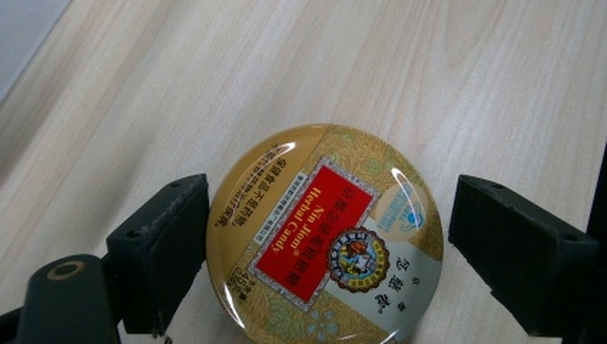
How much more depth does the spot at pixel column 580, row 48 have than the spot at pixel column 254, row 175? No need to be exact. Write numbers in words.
thirty-nine millimetres
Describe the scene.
A round, mostly gold tin with a red label reading "Nin Jiom Herbal Candy" sits on a light wood-grain surface. Black gripper jaws are on its left and right sides. A pale grey area shows in the top left corner.
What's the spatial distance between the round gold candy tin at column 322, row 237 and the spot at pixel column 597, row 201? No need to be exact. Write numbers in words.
one hundred fourteen millimetres
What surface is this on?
It is a light surface with a wood-grain pattern.
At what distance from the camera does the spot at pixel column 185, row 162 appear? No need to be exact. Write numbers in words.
one hundred nineteen millimetres
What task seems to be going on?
The gripper seems to be lined up to grasp or release a round candy tin.
